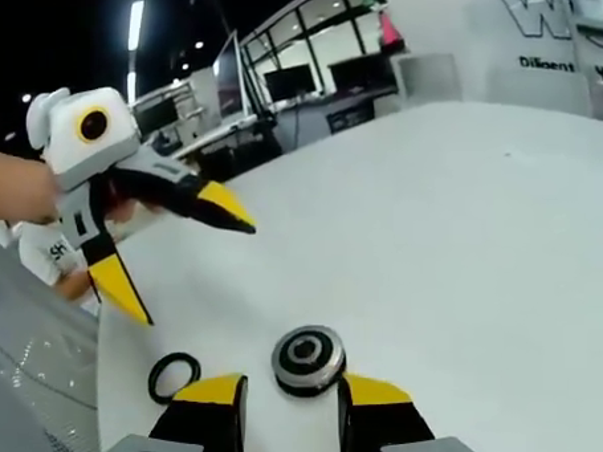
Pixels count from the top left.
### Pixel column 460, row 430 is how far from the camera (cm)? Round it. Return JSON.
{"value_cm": 9}

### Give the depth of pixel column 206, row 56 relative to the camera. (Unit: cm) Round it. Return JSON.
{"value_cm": 384}

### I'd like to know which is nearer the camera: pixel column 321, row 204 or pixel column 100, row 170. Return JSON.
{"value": "pixel column 100, row 170"}

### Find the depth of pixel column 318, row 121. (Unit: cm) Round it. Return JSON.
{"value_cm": 190}

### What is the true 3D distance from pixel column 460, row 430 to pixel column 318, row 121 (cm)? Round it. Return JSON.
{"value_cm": 200}

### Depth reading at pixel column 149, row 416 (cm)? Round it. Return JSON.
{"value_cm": 14}

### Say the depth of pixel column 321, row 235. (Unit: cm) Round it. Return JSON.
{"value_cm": 29}

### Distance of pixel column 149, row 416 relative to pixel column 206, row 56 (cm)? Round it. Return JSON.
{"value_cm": 495}

